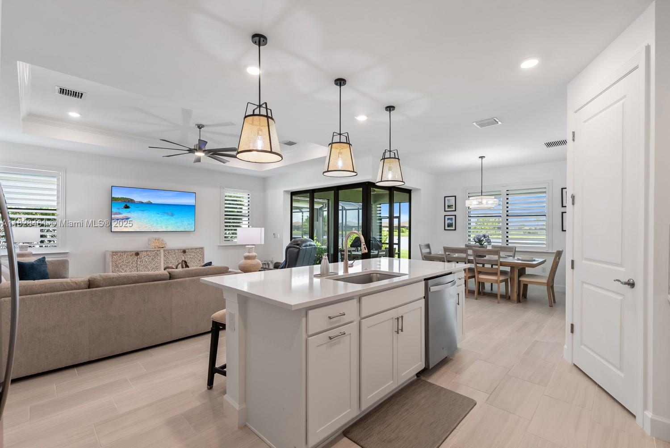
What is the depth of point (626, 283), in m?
2.105
